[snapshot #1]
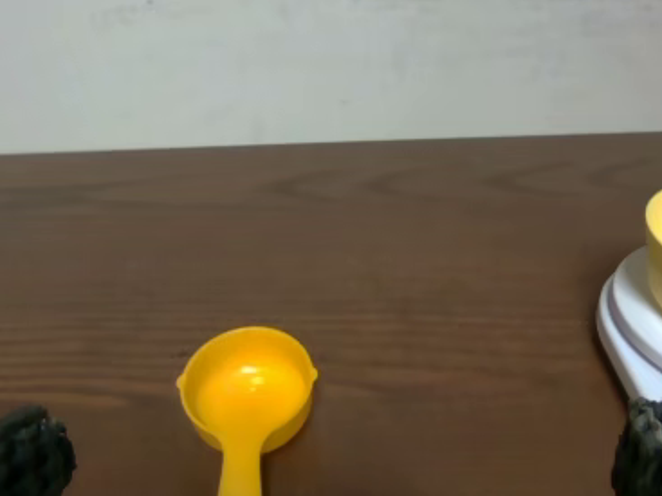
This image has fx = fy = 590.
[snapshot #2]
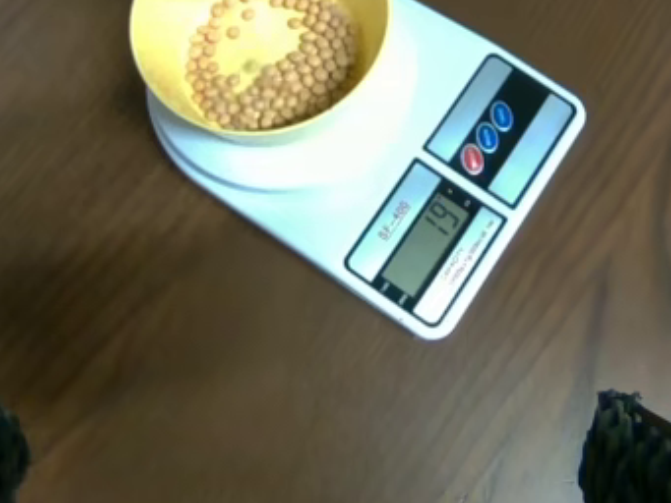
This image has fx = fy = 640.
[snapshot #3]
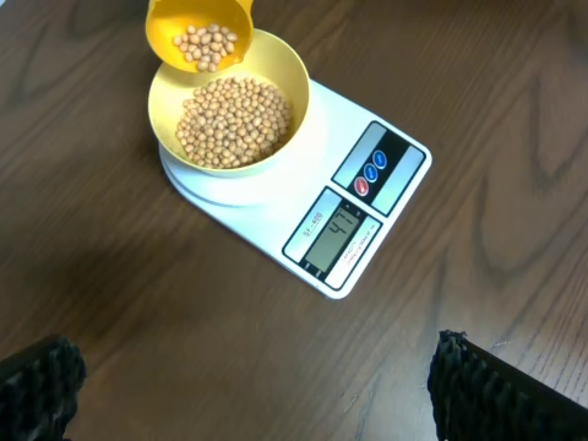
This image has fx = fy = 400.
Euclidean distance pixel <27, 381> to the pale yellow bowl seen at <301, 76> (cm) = 26.6
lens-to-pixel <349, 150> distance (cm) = 33.8
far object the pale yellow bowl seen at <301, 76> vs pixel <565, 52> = pixel <565, 52>
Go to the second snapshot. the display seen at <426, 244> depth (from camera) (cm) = 31.9
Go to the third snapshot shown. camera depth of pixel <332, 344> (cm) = 31.0
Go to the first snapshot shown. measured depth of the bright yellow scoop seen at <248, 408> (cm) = 30.0
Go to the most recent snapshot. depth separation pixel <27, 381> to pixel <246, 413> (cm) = 21.8
